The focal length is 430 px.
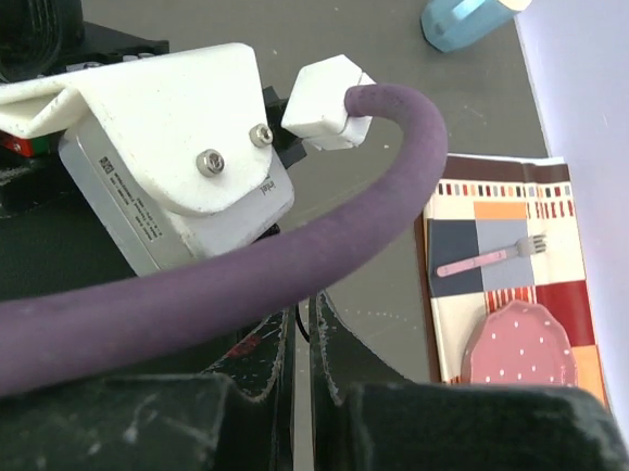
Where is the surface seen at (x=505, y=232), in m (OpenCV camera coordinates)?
(0.254, -0.004, 0.561)

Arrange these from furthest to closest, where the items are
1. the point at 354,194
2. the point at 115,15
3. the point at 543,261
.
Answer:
the point at 543,261
the point at 354,194
the point at 115,15

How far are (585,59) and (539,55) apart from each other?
0.07 metres

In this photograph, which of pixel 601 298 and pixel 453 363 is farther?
pixel 601 298

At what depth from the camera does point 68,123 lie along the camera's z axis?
9.2 centimetres

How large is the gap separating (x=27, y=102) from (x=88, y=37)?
62mm

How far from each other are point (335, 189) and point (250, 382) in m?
0.39

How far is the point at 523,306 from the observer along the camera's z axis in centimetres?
53.7

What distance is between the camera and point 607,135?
0.59 m

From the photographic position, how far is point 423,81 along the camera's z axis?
1.759 ft

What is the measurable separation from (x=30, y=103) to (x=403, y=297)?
42.6 cm

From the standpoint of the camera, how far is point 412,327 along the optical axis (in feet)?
1.55

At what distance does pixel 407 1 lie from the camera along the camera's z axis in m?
0.55

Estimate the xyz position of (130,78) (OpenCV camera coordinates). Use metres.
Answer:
(-0.036, -0.031, 0.084)

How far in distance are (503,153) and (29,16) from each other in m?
0.58

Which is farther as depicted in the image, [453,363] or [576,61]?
[576,61]

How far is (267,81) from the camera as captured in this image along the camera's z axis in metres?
0.44

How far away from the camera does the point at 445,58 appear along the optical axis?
563mm

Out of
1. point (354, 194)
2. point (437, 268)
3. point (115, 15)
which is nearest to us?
point (115, 15)

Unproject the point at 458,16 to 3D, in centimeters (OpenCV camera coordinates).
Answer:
(16.4, -24.9, 48.0)

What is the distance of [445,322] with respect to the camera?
1.608ft

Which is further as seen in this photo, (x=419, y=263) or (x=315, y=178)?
(x=419, y=263)
